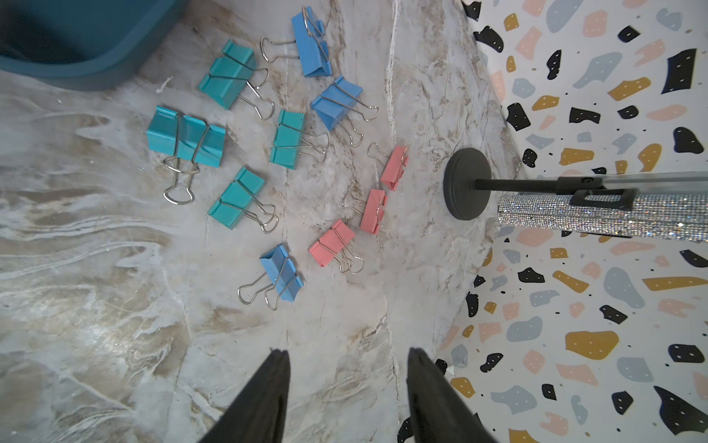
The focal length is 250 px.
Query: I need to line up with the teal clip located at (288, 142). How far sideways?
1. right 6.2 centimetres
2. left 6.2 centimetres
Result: 2
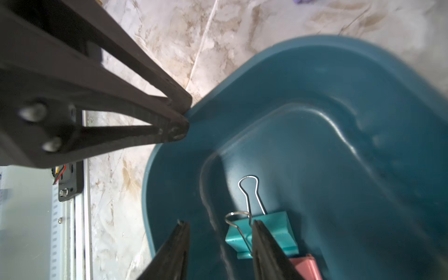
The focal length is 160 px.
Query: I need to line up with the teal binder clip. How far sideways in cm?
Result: right 1.3 centimetres
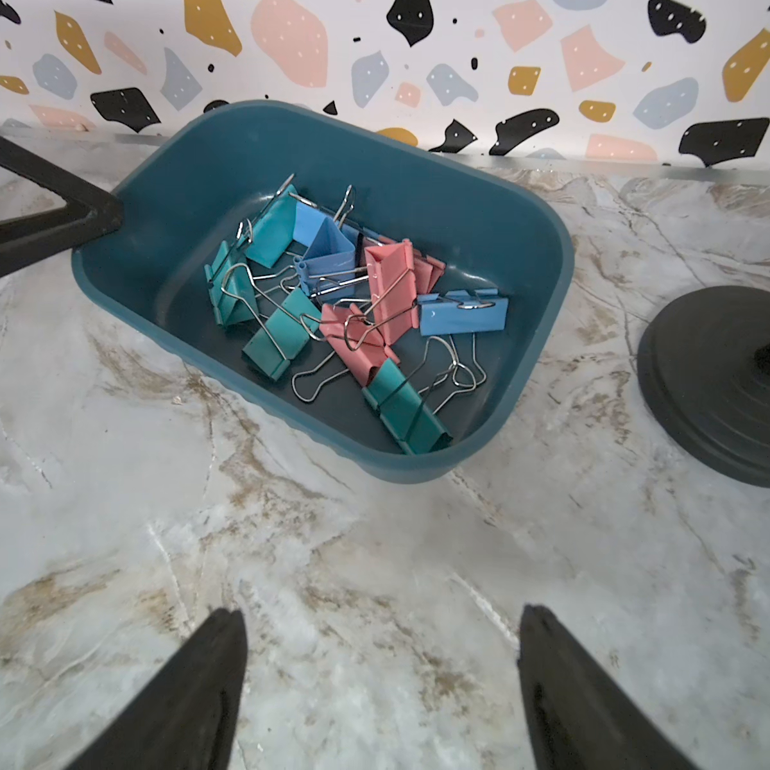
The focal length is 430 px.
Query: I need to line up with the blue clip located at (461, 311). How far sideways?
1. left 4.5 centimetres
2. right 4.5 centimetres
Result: 2
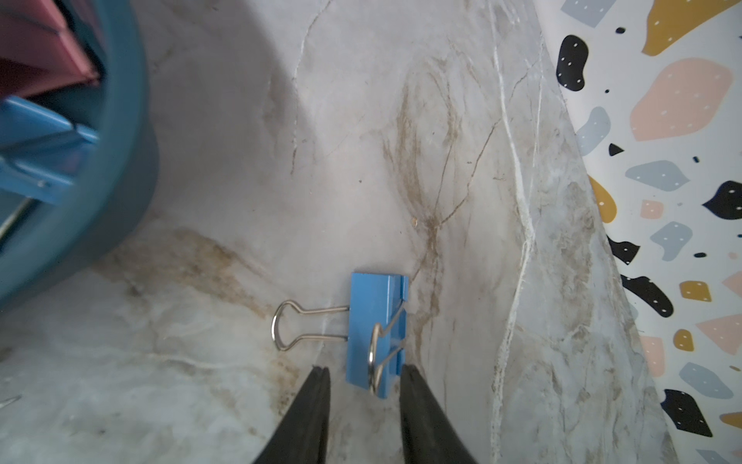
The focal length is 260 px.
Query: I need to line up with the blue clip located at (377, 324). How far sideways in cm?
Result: right 0.5 centimetres
